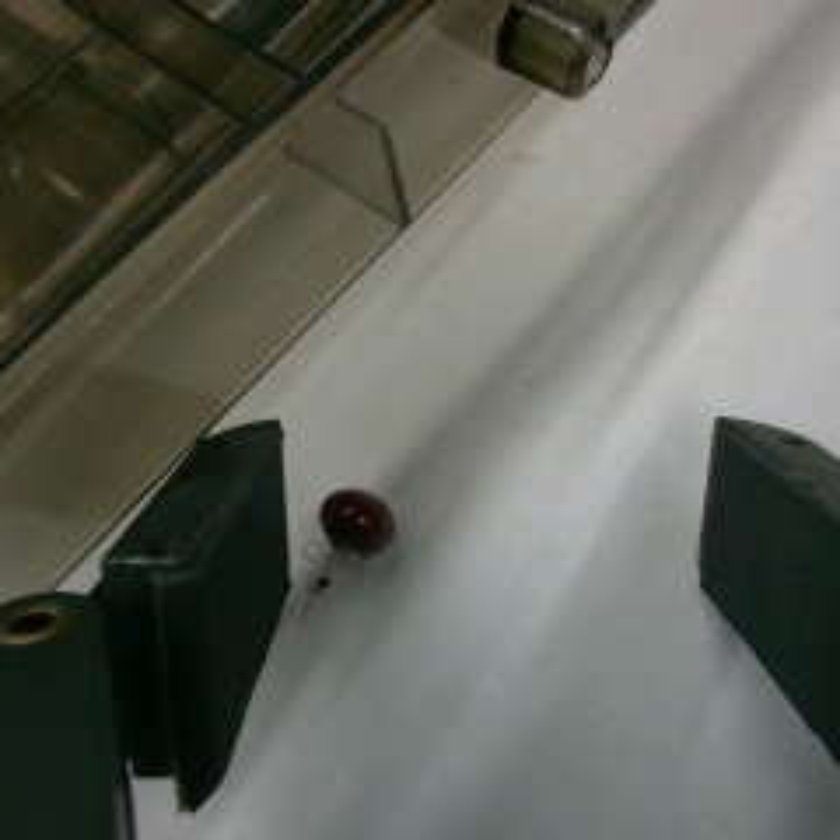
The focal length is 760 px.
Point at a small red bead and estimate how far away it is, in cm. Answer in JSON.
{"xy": [358, 526], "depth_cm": 11.1}
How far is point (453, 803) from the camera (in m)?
0.10
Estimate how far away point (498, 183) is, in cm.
14.1
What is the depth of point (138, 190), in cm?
14.3
